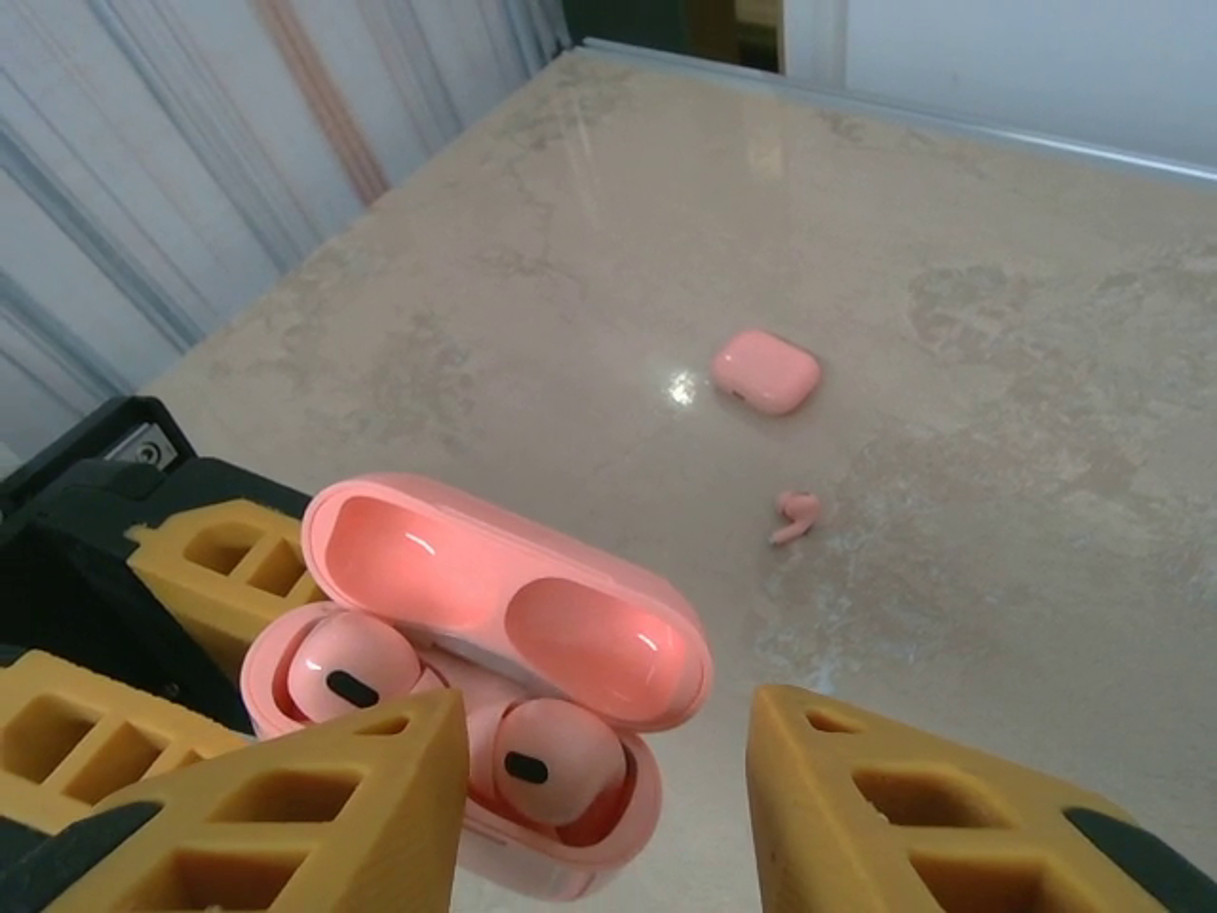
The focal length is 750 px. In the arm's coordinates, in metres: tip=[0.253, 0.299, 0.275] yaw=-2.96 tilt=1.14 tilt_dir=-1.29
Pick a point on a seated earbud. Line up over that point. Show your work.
Seated earbud: pixel (560, 756)
Spot straight below the gripper: (619, 737)
Offset right in the image ≈ -0.007 m
Offset up in the image ≈ -0.003 m
Image right, in the arm's axes = (cos(yaw), sin(yaw)) = (cos(-2.96), sin(-2.96)) = (-0.984, -0.181)
Image up, in the arm's axes = (-sin(yaw), cos(yaw)) = (0.181, -0.984)
Move = offset right × image right + offset up × image up = -0.007 × (-0.984, -0.181) + (-0.003) × (0.181, -0.984) = (0.006, 0.004) m
Goal = tip + move = (0.253, 0.299) + (0.006, 0.004) = (0.259, 0.303) m
Distance to move = √(0.006² + 0.004²) = 0.007 m
Lined up before the move (within 0.02 m)? 0.007 < 0.02, so yes
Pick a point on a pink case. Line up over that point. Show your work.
Pink case: pixel (757, 366)
Spot straight below the gripper: (619, 737)
Offset right in the image ≈ 0.036 m
Offset up in the image ≈ 0.276 m
Image right, in the arm's axes = (cos(yaw), sin(yaw)) = (cos(-2.96), sin(-2.96)) = (-0.984, -0.181)
Image up, in the arm's axes = (-sin(yaw), cos(yaw)) = (0.181, -0.984)
Move = offset right × image right + offset up × image up = 0.036 × (-0.984, -0.181) + 0.276 × (0.181, -0.984) = (0.015, -0.278) m
Goal = tip + move = (0.253, 0.299) + (0.015, -0.278) = (0.268, 0.021) m
Distance to move = √(0.015² + (-0.278)²) = 0.278 m
Lined up before the move (within 0.02 m)? 0.278 ≥ 0.02, so no
